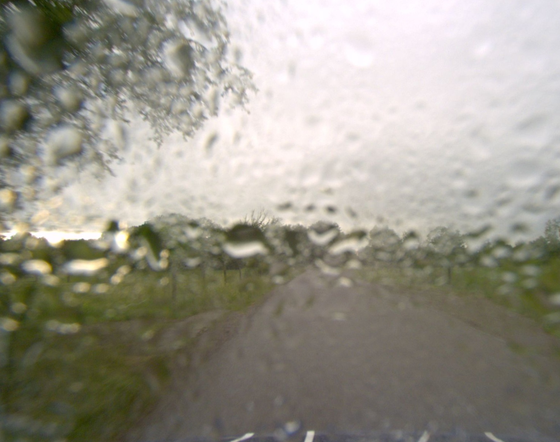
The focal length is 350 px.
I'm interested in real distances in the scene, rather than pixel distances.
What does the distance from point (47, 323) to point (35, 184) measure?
5.48 meters

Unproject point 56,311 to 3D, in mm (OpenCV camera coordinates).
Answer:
(-5941, 2491, 9743)

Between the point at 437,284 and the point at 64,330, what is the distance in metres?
13.7

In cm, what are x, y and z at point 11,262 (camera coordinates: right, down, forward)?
(-267, 44, 375)

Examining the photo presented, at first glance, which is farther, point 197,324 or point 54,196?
point 197,324

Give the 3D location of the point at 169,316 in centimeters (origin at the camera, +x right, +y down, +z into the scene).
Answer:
(-293, 264, 953)

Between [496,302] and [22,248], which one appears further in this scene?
[496,302]

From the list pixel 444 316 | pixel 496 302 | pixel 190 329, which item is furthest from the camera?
pixel 496 302

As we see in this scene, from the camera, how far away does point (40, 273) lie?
4.11 m

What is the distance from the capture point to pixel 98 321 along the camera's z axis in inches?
368

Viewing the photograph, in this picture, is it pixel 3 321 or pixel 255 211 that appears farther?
pixel 255 211

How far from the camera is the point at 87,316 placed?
9.51 meters

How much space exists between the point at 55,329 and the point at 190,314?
305cm

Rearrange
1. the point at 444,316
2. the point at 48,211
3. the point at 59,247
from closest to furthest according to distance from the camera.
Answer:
the point at 59,247
the point at 48,211
the point at 444,316

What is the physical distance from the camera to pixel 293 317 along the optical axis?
8.92 metres

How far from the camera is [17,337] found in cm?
416

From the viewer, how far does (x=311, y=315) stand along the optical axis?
886cm

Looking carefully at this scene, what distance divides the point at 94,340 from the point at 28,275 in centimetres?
403

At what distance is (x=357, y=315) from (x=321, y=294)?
193 inches

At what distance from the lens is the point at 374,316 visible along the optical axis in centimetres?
852

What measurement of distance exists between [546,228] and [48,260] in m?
88.7

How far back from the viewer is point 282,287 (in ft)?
64.3

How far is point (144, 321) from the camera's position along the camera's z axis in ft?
30.4
